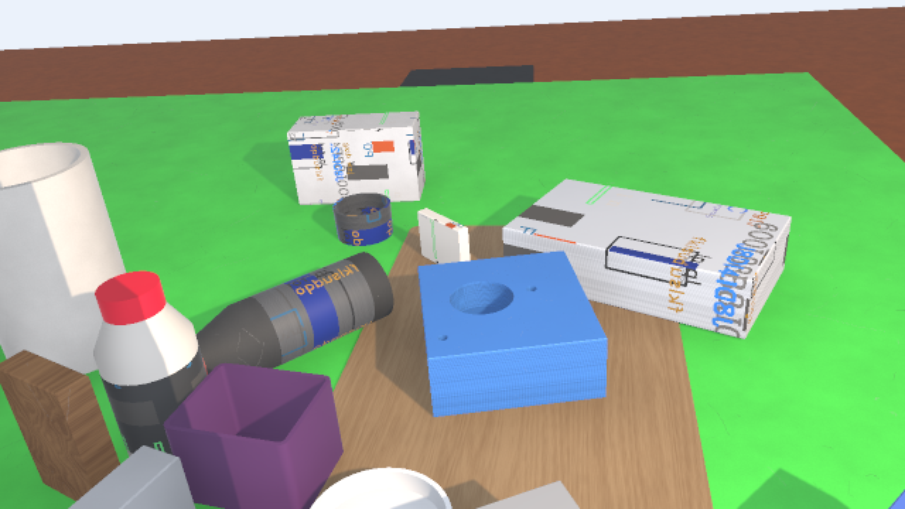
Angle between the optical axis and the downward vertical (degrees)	63
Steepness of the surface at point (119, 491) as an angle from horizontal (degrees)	0
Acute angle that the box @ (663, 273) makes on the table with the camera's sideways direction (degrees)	34
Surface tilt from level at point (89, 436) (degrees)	90
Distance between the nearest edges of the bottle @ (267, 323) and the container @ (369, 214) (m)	0.091
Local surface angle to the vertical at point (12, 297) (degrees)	0
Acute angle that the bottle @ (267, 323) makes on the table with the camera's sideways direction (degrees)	39
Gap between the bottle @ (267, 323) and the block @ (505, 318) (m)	0.018
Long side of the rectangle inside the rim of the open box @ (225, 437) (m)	0.061
